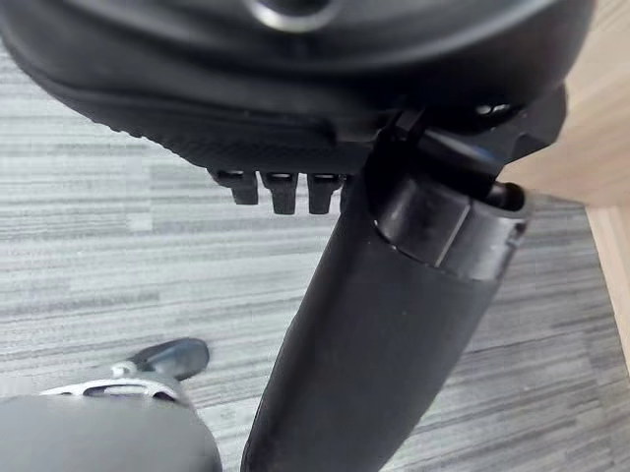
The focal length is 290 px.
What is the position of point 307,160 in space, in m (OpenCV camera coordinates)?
(-0.005, -0.024, 0.078)

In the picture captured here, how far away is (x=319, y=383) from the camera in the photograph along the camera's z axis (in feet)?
0.198

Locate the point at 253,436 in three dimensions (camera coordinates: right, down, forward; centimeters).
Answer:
(-1.9, 4.9, 7.8)

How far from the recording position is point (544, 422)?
669mm

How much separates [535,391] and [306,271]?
602 mm

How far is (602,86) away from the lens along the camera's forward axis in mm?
399

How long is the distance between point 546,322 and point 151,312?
0.874 m

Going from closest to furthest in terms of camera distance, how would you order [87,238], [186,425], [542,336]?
[186,425] < [87,238] < [542,336]

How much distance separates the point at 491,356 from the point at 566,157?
1.451 ft

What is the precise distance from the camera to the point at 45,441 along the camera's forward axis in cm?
12.4

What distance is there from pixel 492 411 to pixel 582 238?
534mm

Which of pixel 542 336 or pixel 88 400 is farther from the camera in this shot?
pixel 542 336

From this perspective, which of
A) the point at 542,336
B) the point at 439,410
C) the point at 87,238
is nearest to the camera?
the point at 87,238

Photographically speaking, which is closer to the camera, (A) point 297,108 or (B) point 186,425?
(A) point 297,108

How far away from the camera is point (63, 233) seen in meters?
0.510

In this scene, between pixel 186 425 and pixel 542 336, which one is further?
pixel 542 336

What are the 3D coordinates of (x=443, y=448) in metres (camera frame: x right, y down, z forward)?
(0.241, 0.404, 0.603)

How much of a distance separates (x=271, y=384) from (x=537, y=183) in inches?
31.95

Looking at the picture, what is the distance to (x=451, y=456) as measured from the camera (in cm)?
60.4

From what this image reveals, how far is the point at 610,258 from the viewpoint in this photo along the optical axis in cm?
76.7

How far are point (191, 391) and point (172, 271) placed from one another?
0.213 meters

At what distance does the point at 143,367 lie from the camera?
0.471m

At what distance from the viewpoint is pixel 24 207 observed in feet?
1.653
